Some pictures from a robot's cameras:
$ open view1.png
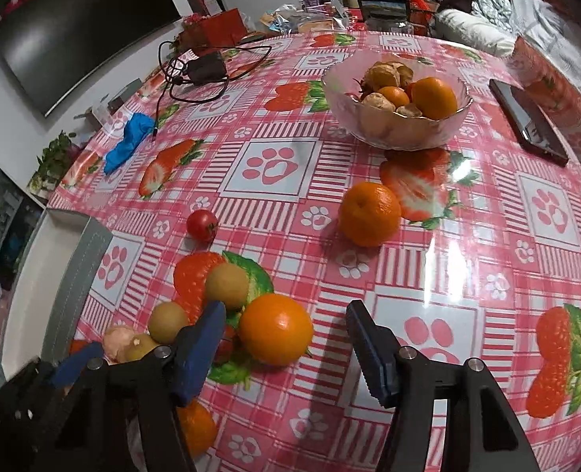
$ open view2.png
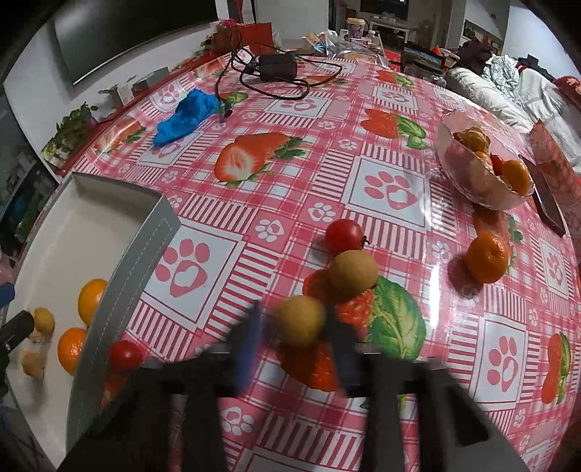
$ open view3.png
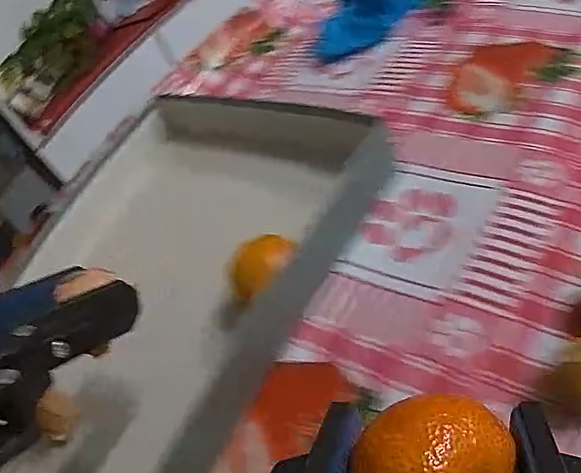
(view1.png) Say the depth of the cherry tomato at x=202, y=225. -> The camera is separated from the cherry tomato at x=202, y=225 by 156 mm.
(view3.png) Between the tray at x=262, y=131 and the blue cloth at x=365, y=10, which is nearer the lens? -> In the depth comparison of the blue cloth at x=365, y=10 and the tray at x=262, y=131, the closer one is the tray.
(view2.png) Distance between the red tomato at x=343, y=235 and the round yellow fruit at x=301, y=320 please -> The segment joining the red tomato at x=343, y=235 and the round yellow fruit at x=301, y=320 has a length of 56 mm.
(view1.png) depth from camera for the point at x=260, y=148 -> The distance between the lens and the point at x=260, y=148 is 211 mm.
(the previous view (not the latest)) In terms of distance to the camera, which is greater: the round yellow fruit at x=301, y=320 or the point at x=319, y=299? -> Looking at the round yellow fruit at x=301, y=320 and the point at x=319, y=299, the one further back is the point at x=319, y=299.
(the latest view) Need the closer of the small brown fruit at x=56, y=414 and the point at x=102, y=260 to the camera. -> Of the two, the small brown fruit at x=56, y=414 and the point at x=102, y=260, the one nearest the camera is the small brown fruit at x=56, y=414.
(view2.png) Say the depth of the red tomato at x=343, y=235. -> In camera coordinates, the red tomato at x=343, y=235 has a depth of 131 mm.
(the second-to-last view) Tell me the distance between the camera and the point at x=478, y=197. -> Measured from the camera, the point at x=478, y=197 is 149 mm away.
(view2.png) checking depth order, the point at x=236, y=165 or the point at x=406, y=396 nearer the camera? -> Checking the point at x=236, y=165 against the point at x=406, y=396, the one with less depth is the point at x=406, y=396.
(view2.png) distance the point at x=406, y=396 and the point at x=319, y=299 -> The straight-line distance between the point at x=406, y=396 and the point at x=319, y=299 is 82 mm.
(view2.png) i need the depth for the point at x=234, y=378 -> The estimated depth of the point at x=234, y=378 from the camera is 64 mm.
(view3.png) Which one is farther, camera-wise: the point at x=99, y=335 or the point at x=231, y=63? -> Measured from the camera, the farther of the point at x=99, y=335 and the point at x=231, y=63 is the point at x=231, y=63.
